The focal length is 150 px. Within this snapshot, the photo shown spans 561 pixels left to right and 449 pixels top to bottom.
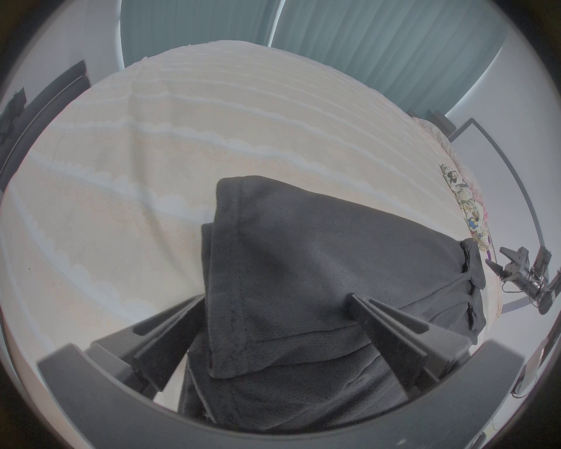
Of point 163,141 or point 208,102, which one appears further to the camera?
point 208,102

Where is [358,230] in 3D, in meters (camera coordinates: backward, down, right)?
(-0.139, 0.006, 0.078)

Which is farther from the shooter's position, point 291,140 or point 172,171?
point 291,140

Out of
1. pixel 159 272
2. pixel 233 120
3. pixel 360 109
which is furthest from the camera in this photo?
pixel 360 109

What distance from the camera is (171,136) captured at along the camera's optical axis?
11.8 cm

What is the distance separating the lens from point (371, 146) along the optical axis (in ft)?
0.710

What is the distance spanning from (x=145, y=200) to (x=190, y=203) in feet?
0.121

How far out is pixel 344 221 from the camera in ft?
0.445

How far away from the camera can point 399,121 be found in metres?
0.444

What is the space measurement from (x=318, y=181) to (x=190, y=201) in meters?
0.113

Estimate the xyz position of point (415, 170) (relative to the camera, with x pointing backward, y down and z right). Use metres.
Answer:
(-0.250, -0.118, 0.295)

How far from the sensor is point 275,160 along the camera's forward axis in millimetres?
137

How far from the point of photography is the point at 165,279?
0.075m

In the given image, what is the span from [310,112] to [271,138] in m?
0.119

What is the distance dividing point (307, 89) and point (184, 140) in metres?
0.300

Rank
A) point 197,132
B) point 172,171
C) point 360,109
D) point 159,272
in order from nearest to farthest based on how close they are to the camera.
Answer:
point 159,272 → point 172,171 → point 197,132 → point 360,109

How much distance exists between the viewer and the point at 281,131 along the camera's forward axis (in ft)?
0.528

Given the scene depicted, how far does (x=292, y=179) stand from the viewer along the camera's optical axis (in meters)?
0.133

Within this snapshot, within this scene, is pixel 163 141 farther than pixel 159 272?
Yes

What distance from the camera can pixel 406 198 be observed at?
0.185 meters

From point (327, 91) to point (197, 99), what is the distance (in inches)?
12.72

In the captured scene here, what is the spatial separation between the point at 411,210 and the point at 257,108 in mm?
259

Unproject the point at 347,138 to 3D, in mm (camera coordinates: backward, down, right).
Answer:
(-201, -131, 104)
